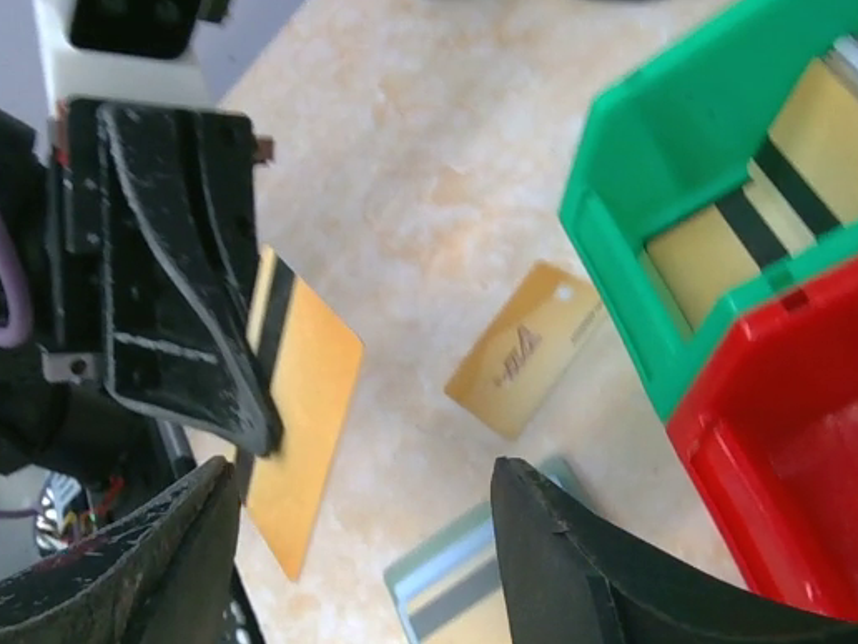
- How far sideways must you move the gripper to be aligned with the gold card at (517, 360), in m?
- 0.069 m to the right
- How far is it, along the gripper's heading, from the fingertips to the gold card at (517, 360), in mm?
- 156 mm
